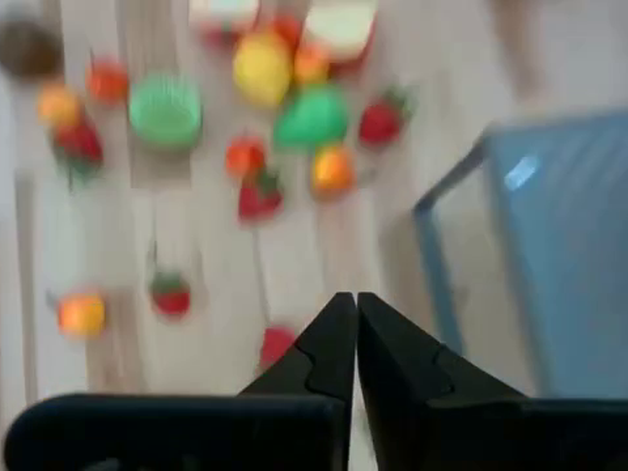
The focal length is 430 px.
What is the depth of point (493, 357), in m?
0.31
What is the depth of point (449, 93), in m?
0.35
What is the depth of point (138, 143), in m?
0.33
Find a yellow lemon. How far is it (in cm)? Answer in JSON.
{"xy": [261, 58], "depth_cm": 30.6}
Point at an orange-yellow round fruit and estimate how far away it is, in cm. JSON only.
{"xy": [58, 105], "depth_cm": 30.5}
